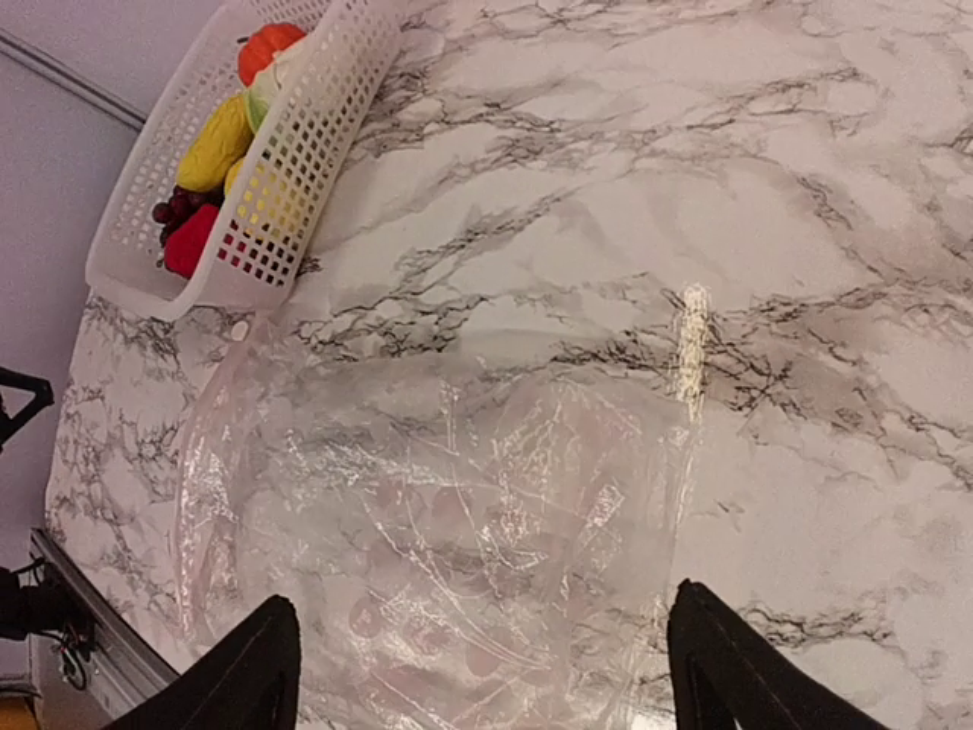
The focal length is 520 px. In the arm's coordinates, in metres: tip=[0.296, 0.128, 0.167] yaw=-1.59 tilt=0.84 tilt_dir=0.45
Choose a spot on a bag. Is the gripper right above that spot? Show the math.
Bag: at (456, 517)
Going straight down, the gripper lands at: (633, 548)
Gap right in the picture ≈ -0.098 m
Gap up in the picture ≈ 0.019 m
Picture right, in the arm's axes = (cos(yaw), sin(yaw)) = (cos(-1.59), sin(-1.59)) = (-0.019, -1.000)
Picture up, in the arm's axes = (-sin(yaw), cos(yaw)) = (1.000, -0.019)
Move = gap right * picture right + gap up * picture up = -0.098 * (-0.019, -1.000) + 0.019 * (1.000, -0.019) = (0.021, 0.098) m
New position = tip + move = (0.296, 0.128) + (0.021, 0.098) = (0.317, 0.226) m
Length of the move = sqrt(0.021^2 + 0.098^2) = 0.100 m
Lined up (within 0.02 m)? 0.100 >= 0.02, so no
